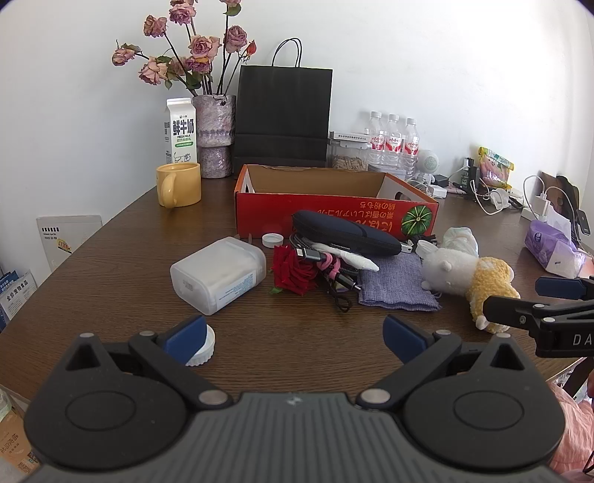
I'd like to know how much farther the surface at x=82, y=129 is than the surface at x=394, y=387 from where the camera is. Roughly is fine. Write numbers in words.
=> sixty-four centimetres
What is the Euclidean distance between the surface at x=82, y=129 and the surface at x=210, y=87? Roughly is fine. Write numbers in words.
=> fifty-five centimetres
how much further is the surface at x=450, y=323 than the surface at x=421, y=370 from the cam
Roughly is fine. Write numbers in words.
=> nineteen centimetres
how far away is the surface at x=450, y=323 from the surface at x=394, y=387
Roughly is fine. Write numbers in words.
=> twenty-four centimetres
